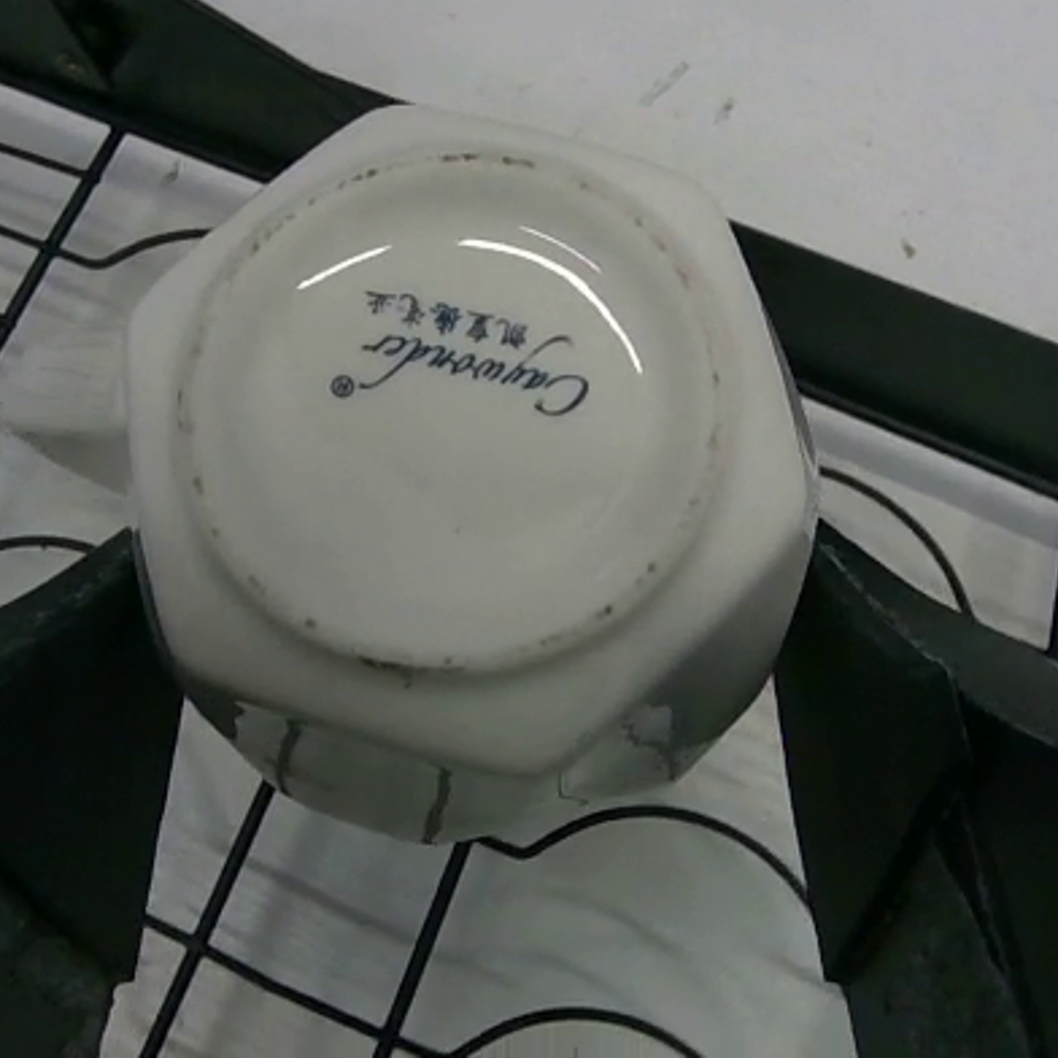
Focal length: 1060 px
Q: Should a planner that only sees the right half of the picture be able to grasp the dish rack at (959, 373)?
A: Yes.
Q: Where, left or right, would the dish rack at (959, 373) be in a left-right mirrored copy of the picture?
A: Left.
